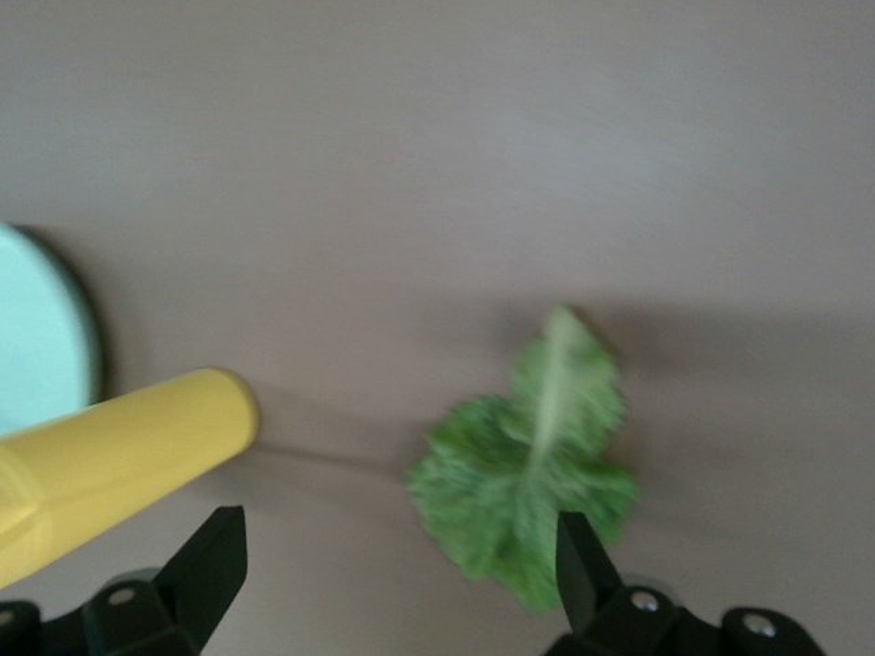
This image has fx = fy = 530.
the green lettuce leaf horizontal side vs hand	right
the yellow bottle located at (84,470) distance (gripper tips) (centimetres)	17.1
camera depth of the green lettuce leaf (centimetres)	28.9
